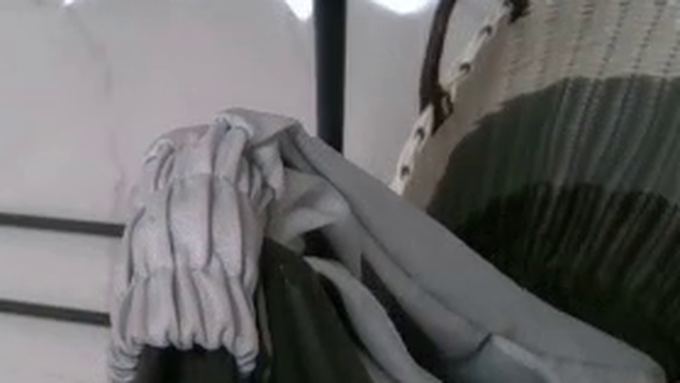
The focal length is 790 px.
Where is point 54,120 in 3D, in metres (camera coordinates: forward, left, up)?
(1.249, 0.467, 0.121)

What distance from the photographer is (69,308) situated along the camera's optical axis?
1043 millimetres

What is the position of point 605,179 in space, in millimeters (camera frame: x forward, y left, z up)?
(947, -281, 10)

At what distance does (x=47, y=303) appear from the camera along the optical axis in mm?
1051

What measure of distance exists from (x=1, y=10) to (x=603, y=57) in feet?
3.460

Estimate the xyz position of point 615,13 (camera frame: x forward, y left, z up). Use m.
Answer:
(0.779, -0.233, 0.153)

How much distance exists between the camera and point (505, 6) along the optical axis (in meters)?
0.709

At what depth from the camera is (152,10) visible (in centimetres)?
137.9

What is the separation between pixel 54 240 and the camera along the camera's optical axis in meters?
1.110

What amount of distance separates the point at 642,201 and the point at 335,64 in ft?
1.441

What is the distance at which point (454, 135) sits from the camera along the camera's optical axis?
2.398ft

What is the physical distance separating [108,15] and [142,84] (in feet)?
0.591

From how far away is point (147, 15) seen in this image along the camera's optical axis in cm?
137.1

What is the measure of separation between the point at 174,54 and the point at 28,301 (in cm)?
49.3

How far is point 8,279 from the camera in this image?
107.1 centimetres

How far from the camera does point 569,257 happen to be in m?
1.000

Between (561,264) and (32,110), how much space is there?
2.748 feet
